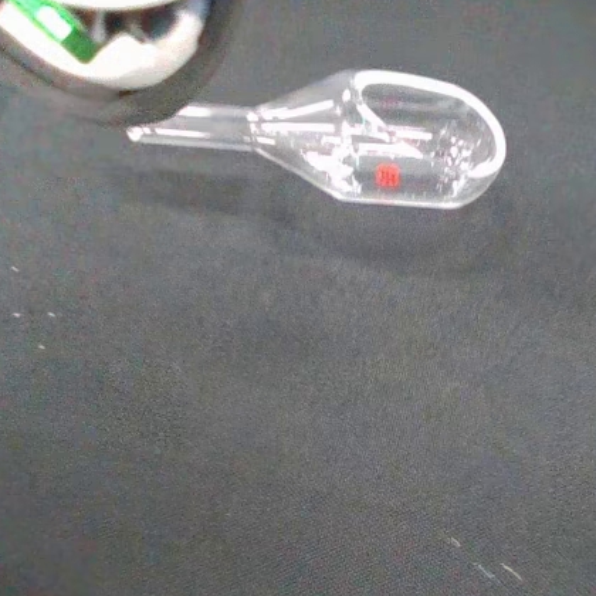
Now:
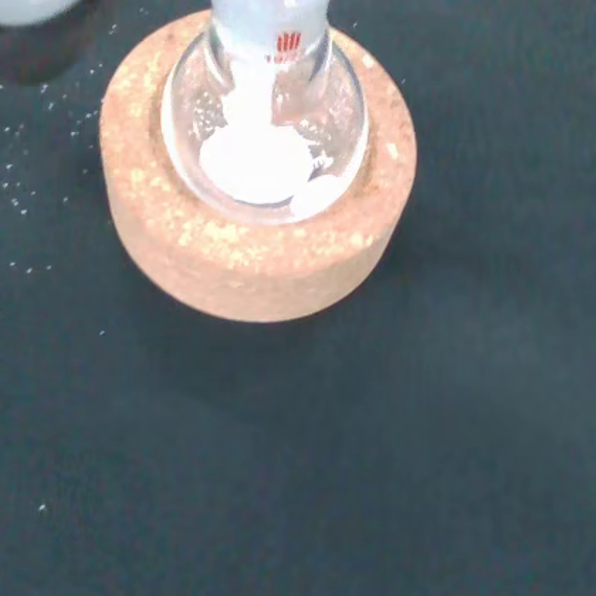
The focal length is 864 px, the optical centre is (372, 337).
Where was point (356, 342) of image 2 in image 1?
out of view
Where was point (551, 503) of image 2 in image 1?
out of view
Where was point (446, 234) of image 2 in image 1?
out of view
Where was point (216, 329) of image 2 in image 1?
out of view
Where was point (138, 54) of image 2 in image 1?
out of view
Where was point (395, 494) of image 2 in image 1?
out of view
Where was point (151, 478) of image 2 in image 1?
out of view
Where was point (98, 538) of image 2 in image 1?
out of view
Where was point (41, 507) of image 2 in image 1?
out of view
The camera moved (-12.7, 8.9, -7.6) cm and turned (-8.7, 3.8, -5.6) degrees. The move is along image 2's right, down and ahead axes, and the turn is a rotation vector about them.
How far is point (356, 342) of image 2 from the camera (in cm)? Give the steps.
Same point in image 1: out of view, so can't triangulate
Estimated depth ≈ 23.4 cm
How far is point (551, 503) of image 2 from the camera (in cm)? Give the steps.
Same point in image 1: out of view, so can't triangulate
Estimated depth ≈ 22.9 cm
